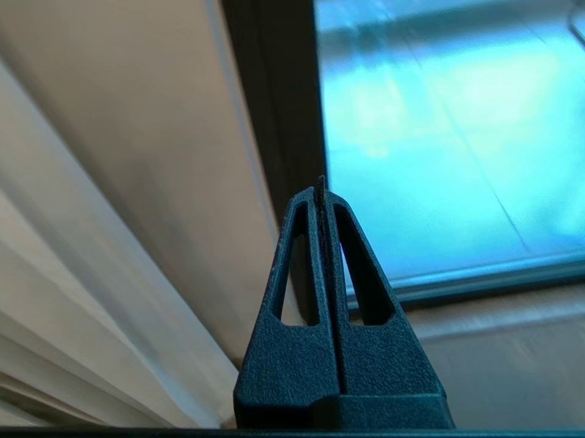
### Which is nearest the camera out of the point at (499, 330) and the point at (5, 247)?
The point at (5, 247).

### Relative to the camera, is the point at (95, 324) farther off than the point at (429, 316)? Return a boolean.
False

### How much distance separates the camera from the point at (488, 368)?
992 millimeters.

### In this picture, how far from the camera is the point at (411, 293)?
1079 millimeters.

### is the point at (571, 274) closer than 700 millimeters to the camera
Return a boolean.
False

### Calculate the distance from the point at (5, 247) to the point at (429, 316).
1021 millimeters.

